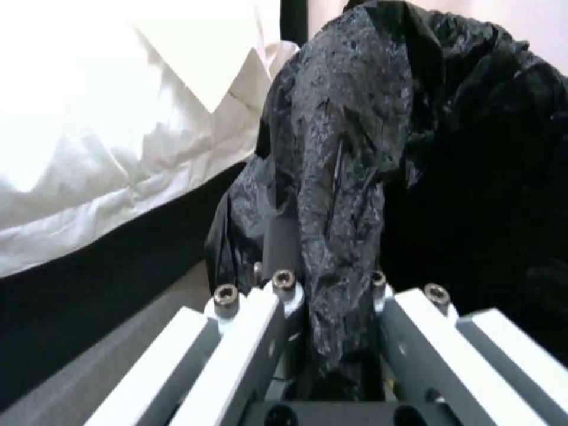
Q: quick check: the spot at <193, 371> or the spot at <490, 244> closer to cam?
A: the spot at <193, 371>
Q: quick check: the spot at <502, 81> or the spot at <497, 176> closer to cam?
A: the spot at <502, 81>
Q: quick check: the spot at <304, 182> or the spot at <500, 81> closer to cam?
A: the spot at <304, 182>
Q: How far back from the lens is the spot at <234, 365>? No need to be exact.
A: around 3 in
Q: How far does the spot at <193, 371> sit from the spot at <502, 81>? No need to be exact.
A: around 8 in
